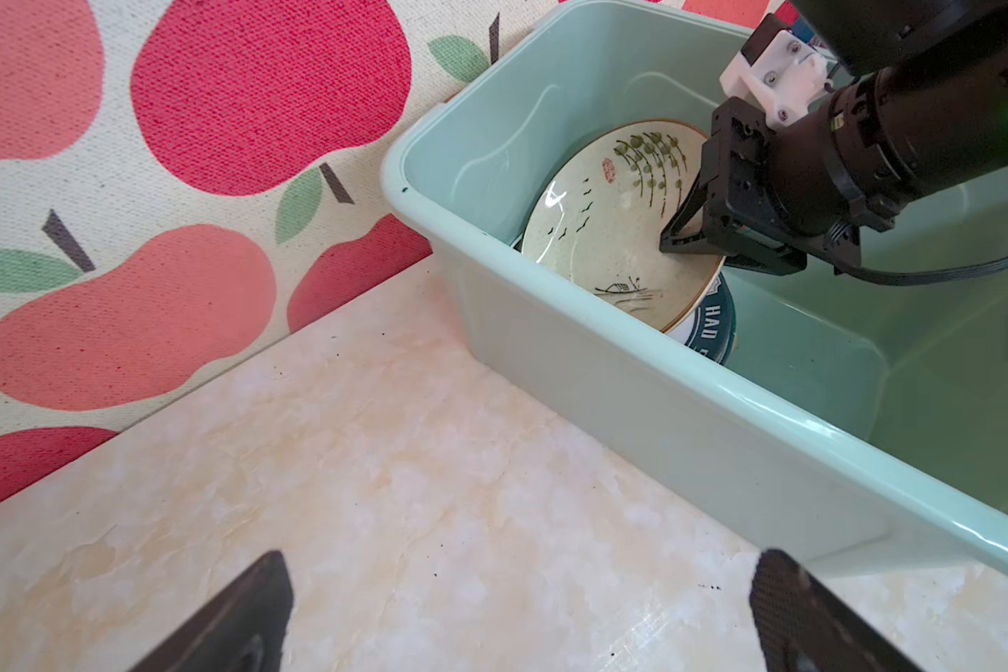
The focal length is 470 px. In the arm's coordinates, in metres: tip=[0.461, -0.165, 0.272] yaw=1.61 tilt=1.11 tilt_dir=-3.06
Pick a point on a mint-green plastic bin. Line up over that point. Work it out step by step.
Mint-green plastic bin: at (946, 423)
Going straight down, the gripper lands at: (550, 647)
Offset right in the picture ≈ 0.252 m
Offset up in the picture ≈ 0.102 m
Picture right, in the arm's axes = (cos(yaw), sin(yaw)) = (cos(1.61), sin(1.61)) = (-0.039, 0.999)
Picture up, in the arm's axes = (-sin(yaw), cos(yaw)) = (-0.999, -0.039)
Move = offset right × picture right + offset up × picture up = 0.252 × (-0.039, 0.999) + 0.102 × (-0.999, -0.039) = (-0.112, 0.248) m
Goal = tip + move = (0.461, -0.165) + (-0.112, 0.248) = (0.349, 0.083) m
Distance to move = √((-0.112)² + 0.248²) = 0.272 m
Lined up to begin with (within 0.02 m)? 0.272 ≥ 0.02, so no
